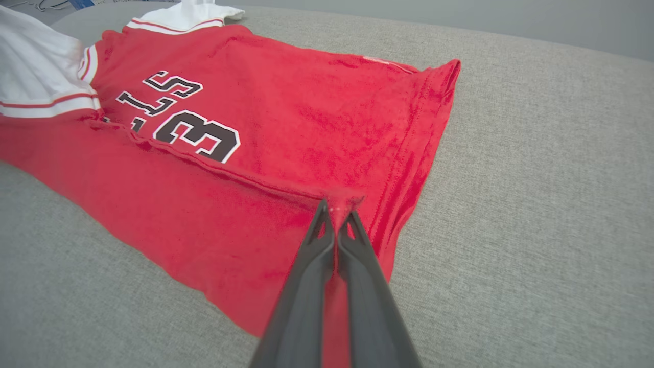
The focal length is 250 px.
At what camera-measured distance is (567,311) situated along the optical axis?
0.440 ft

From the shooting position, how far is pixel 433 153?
0.606ft

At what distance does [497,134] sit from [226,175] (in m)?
0.211

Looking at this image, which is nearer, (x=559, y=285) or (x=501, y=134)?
(x=559, y=285)

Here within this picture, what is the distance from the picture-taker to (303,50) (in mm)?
257

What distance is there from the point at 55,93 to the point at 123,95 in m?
0.055

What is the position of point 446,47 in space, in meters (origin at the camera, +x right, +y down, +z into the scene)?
(0.127, -0.142, 0.257)

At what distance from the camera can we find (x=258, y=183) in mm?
177

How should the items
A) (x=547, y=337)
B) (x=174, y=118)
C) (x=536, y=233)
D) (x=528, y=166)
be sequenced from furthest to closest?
(x=174, y=118), (x=528, y=166), (x=536, y=233), (x=547, y=337)

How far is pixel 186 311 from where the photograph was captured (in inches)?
6.32

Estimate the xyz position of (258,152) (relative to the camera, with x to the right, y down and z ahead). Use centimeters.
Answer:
(-5.1, -2.4, 19.5)

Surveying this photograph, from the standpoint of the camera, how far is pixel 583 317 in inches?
5.18

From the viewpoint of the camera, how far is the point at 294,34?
288 mm

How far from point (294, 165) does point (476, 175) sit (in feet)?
0.432

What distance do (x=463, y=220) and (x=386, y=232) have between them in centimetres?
5.4

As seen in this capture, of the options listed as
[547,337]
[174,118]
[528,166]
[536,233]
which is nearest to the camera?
[547,337]

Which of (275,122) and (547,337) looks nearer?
(547,337)

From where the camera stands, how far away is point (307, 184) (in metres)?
0.178

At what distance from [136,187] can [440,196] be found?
0.228m

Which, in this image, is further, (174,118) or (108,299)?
(174,118)

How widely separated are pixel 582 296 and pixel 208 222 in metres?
0.236

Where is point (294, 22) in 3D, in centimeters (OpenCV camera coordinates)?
(-3.8, -19.9, 30.8)

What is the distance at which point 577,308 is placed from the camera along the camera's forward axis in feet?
0.440
